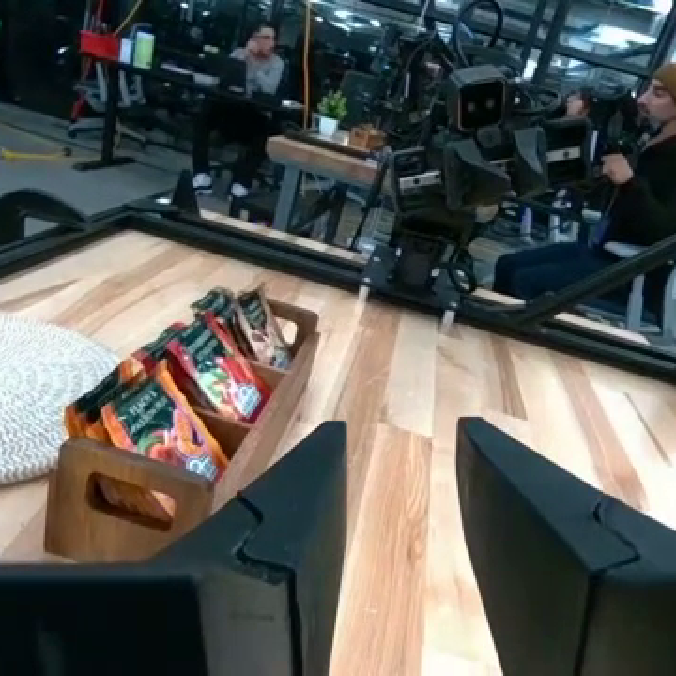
**Based on the hand-eye camera, up or down to aim at the tray seen at (x=128, y=500)?**
Down

**Should the end effector go left or right so it's aligned with the tray seen at (x=128, y=500)?**
Left

**What advance is still needed to bring the fingertips level with the tray seen at (x=128, y=500)? Round it.**
Around 5 inches

